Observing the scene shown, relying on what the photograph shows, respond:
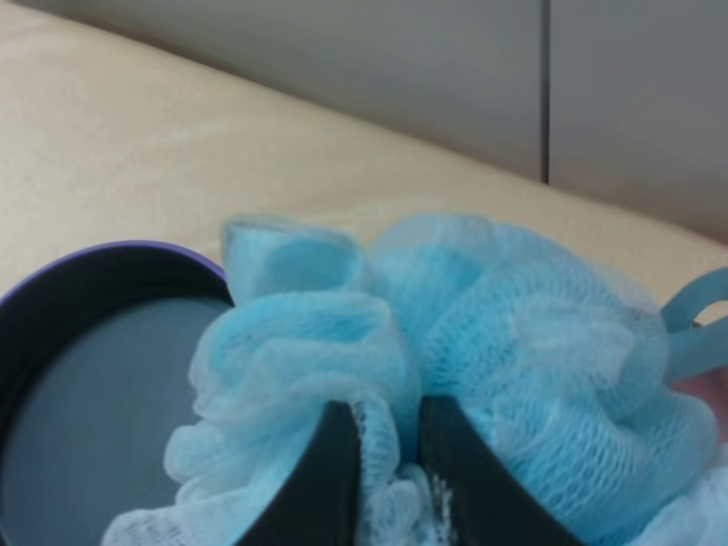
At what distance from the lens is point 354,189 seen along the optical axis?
332mm

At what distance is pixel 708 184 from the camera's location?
28.5 cm

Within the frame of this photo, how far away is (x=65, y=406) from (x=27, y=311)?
4.5cm

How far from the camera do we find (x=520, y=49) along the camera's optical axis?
280 mm

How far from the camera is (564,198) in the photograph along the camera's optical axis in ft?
1.011

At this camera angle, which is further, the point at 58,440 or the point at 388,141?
the point at 388,141

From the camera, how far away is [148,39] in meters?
0.445

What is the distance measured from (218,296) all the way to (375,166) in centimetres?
9.7

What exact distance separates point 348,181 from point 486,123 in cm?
7.1

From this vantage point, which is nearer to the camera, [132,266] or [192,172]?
[132,266]

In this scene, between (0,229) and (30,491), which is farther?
(0,229)

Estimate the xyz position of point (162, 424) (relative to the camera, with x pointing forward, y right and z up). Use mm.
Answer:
(294, -86, -64)

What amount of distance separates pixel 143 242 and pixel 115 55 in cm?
17.0

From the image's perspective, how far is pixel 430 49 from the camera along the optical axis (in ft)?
1.017

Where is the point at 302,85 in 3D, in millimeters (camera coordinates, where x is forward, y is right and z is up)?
(396, -37, 107)

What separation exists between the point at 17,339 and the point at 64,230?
7.3cm

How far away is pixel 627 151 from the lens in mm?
294

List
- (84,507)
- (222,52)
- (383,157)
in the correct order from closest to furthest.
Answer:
1. (84,507)
2. (383,157)
3. (222,52)

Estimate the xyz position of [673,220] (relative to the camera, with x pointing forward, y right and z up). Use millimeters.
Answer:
(307, 135, 23)

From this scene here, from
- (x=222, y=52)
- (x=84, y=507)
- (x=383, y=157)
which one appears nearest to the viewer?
(x=84, y=507)

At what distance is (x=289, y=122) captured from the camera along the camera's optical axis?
360 millimetres

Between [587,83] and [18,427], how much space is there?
27.9cm

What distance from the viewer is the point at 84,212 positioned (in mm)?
361
